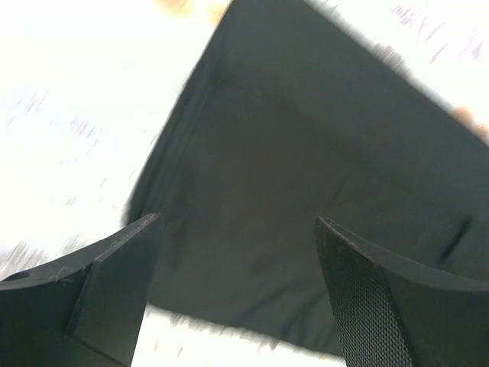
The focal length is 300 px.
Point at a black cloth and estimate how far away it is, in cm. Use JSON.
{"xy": [291, 129], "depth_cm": 29.1}
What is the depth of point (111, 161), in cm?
25.1
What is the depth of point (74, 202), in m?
0.248
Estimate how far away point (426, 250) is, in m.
0.378
